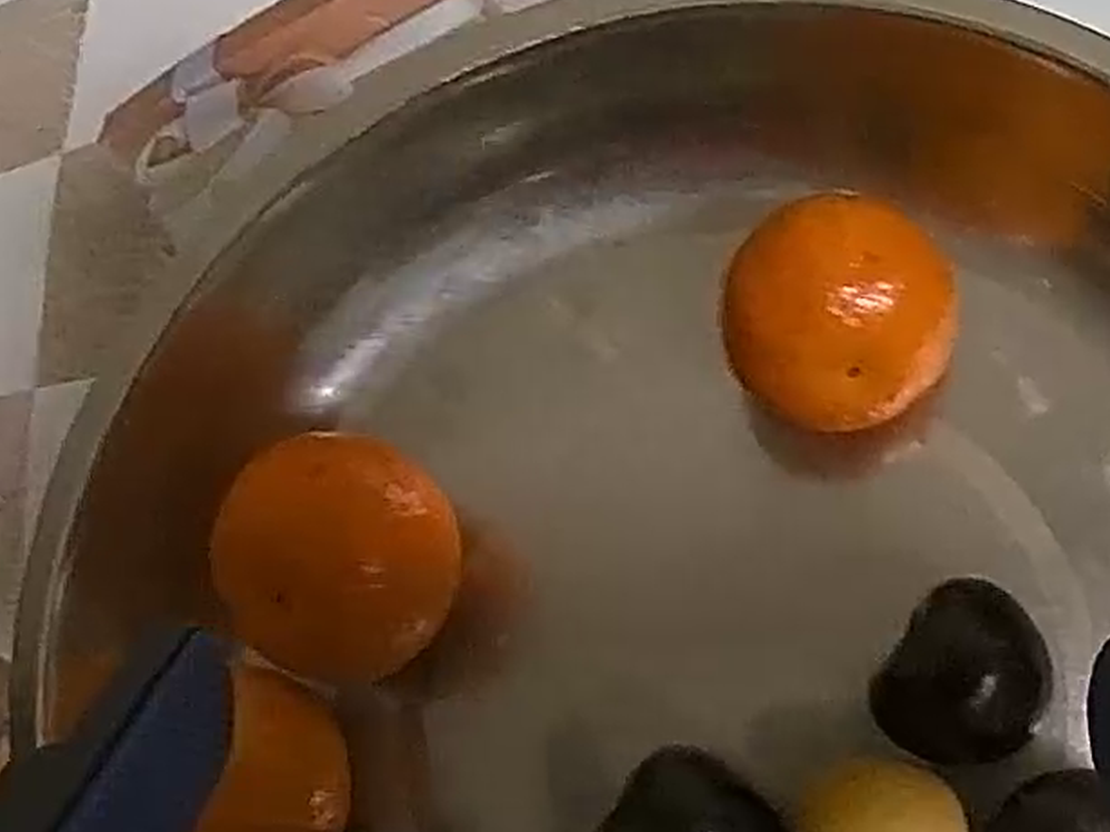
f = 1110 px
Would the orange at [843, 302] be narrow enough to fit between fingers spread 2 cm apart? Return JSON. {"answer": false}
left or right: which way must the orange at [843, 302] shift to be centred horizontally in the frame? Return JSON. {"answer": "left"}
